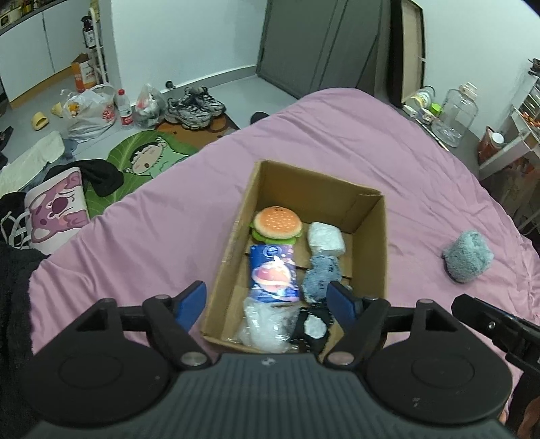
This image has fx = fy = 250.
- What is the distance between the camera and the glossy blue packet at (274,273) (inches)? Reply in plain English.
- The depth is 10.9 in.
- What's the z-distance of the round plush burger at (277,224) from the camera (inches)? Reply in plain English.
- I'd estimate 12.0 in.
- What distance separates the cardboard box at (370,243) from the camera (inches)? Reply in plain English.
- It's 10.8 in away.
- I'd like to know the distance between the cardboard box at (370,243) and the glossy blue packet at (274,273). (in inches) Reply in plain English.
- Just about 4.6 in.
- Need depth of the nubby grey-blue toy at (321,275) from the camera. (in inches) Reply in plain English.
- It's about 11.1 in away.
